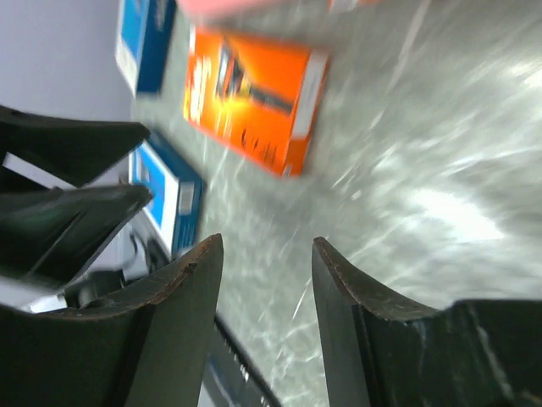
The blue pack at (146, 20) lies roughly 413 mm from the fingertips.
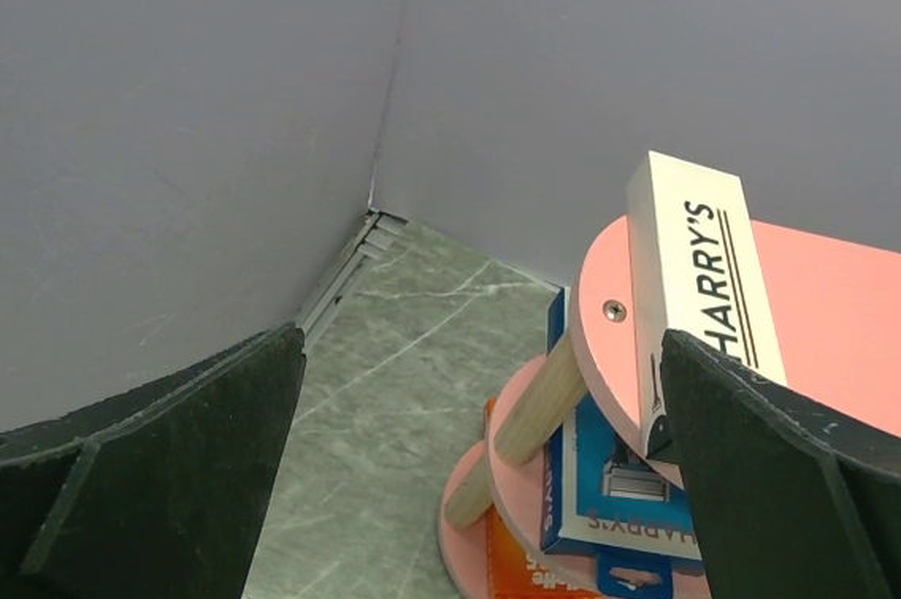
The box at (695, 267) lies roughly 173 mm from the fingertips.
